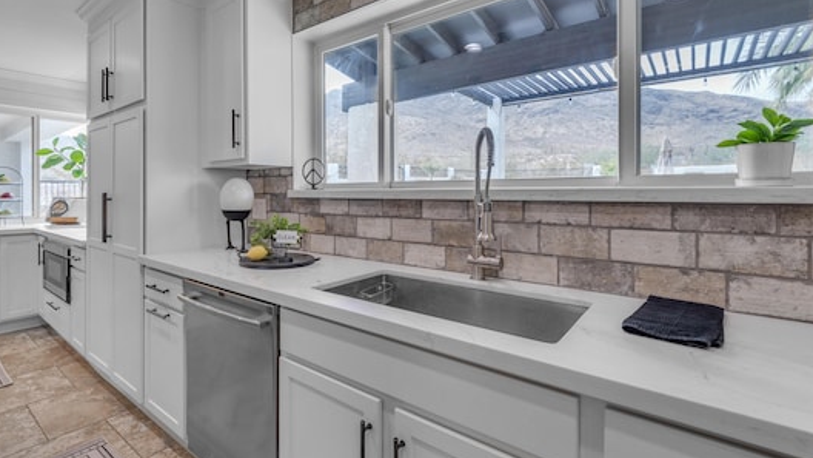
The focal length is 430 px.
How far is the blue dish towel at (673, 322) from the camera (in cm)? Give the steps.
Endpoints: (622, 320), (724, 338)
True span: about 25.1 cm
Span in the image = sqrt((724 - 622)^2 + (338 - 320)^2) = 104 px
Depth = focal length * true span / span in the image = 430 * 25.1 / 104 = 103.8 cm
